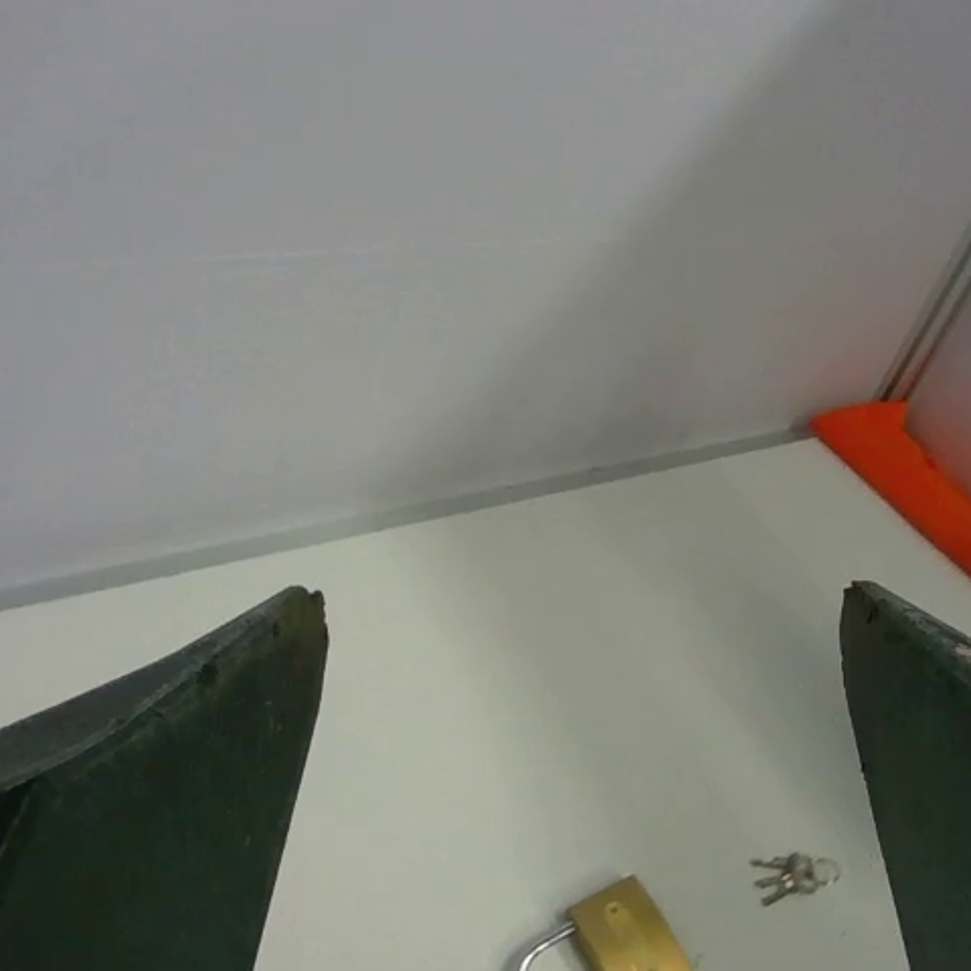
> whats the distance to the larger padlock near (618, 925) from the gripper fingers
Report lengths in inches. Use a full sentence.
Measured from the fingertips, the larger padlock near (618, 925) is 17.2 in away.
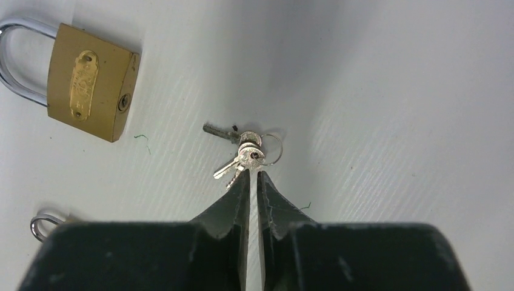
> whats the distance to the big padlock near (93, 69) from the gripper fingers
Report lengths in inches. Use a full sentence.
Measured from the fingertips, the big padlock near (93, 69) is 5.0 in away.
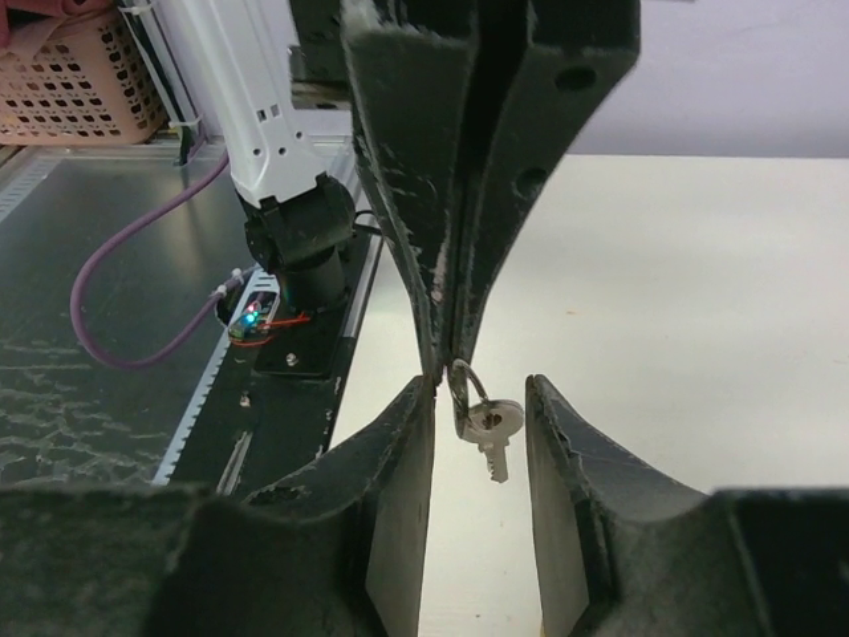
> whats the distance to the key near (494, 424) from the gripper fingers
Report lengths in inches. Use a full sentence.
Measured from the fingertips, the key near (494, 424) is 0.9 in away.
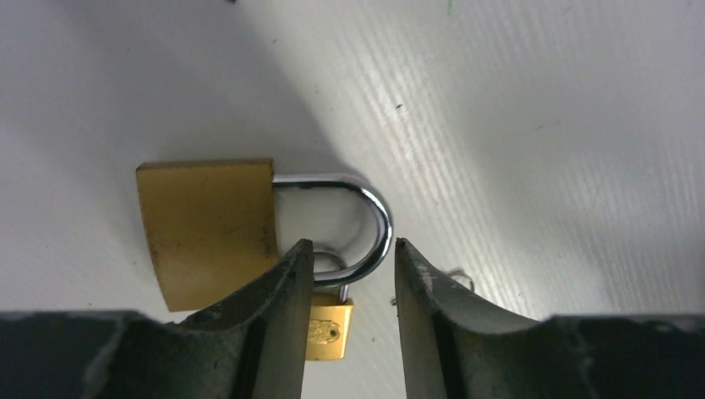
> whats the distance to the smaller padlock near (331, 307) from the gripper fingers
Report lengths in inches. Use a full sentence.
Measured from the fingertips, the smaller padlock near (331, 307) is 1.5 in away.
